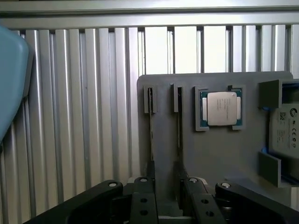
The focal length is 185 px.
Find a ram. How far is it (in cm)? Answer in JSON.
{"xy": [179, 131], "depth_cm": 23.8}
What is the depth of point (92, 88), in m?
0.253
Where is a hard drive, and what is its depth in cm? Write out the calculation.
Location: (286, 128)
Endpoints: (283, 104), (283, 155)
Span in pixels = 155 − 104 = 51 px
Physical span ≈ 6.0 cm
Distance = focal length × physical span ÷ span in pixels = 185 × 6.0 ÷ 51 = 21.8 cm
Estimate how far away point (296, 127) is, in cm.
19.6
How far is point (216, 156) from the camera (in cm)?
24.8
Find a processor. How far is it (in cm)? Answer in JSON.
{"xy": [221, 107], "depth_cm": 23.1}
